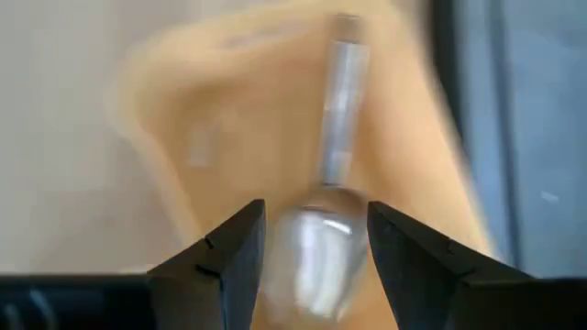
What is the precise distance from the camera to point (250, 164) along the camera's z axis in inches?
7.77

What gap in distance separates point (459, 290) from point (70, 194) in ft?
0.64

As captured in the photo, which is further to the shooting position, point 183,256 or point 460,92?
point 460,92

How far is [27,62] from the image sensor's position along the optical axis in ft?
0.54

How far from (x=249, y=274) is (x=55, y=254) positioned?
0.15 meters

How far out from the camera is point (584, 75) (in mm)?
331

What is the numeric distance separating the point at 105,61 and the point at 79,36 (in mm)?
20

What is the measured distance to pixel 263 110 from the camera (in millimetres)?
203

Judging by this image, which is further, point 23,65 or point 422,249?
point 23,65

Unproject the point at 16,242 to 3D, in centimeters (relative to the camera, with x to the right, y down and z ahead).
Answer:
(-15.0, 4.2, 16.0)

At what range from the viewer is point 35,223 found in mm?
163

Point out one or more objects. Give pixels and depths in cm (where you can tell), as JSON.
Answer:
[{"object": "silver spoon", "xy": [321, 247]}, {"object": "orange container", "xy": [212, 120], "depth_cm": 19.4}]

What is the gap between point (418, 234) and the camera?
0.255ft

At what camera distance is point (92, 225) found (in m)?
0.17

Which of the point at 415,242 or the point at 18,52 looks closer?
the point at 415,242

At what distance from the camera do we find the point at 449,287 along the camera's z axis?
0.06 m

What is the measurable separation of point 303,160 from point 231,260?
0.463ft

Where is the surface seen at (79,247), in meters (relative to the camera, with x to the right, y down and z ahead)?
(-0.122, 0.047, 0.169)
